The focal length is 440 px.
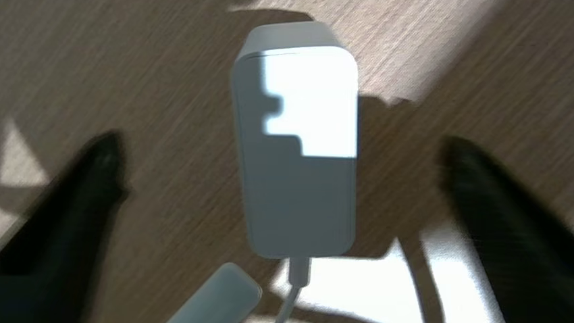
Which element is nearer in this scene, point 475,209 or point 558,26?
point 475,209

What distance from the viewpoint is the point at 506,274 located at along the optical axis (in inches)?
3.76

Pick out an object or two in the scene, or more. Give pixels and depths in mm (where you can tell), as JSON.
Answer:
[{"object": "adapter", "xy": [296, 146]}, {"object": "counter", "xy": [488, 17], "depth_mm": 140}]

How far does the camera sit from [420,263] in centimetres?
15.4

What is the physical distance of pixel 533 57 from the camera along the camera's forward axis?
0.141 meters

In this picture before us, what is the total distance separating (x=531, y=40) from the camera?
0.140 meters

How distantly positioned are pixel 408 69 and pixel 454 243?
0.060 m

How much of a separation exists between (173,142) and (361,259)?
7.7cm

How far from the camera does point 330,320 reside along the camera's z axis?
0.521ft

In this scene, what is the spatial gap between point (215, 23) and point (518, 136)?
10.4 cm

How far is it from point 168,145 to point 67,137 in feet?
0.127

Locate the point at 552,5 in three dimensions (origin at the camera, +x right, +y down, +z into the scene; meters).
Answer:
(0.079, -0.047, 0.138)

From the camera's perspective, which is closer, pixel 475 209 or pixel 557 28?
pixel 475 209

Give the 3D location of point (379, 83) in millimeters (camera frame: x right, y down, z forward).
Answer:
(29, -25, 145)

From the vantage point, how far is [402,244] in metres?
0.154

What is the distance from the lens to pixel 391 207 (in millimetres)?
151

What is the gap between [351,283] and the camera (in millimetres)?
157
